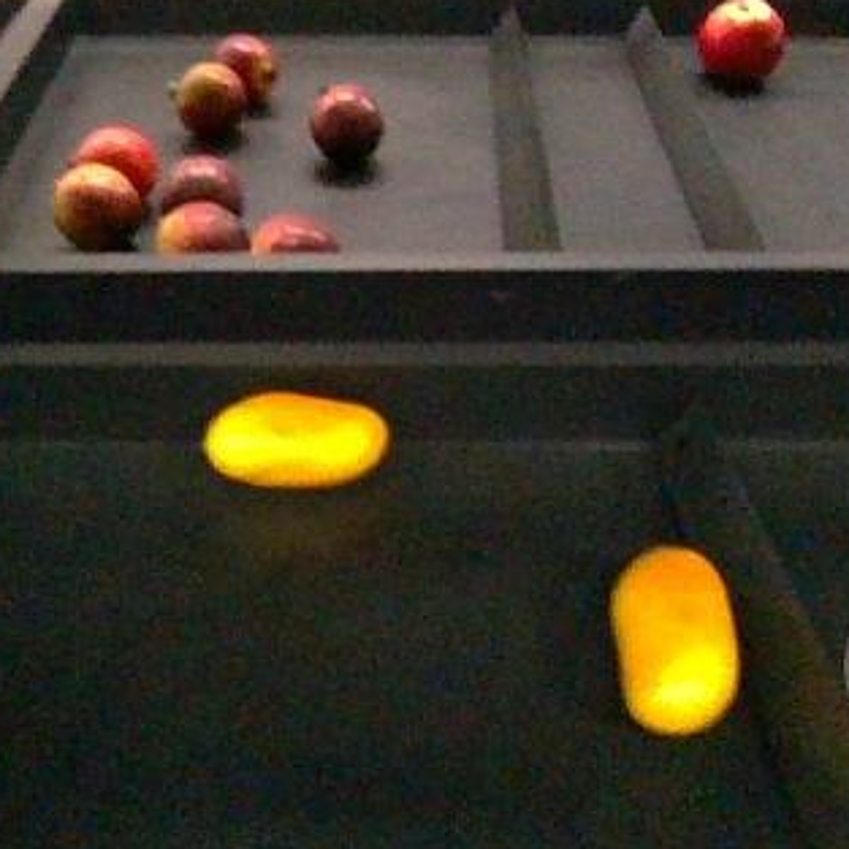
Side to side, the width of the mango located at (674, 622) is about 64 millimetres.
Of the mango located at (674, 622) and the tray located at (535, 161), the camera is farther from the tray.
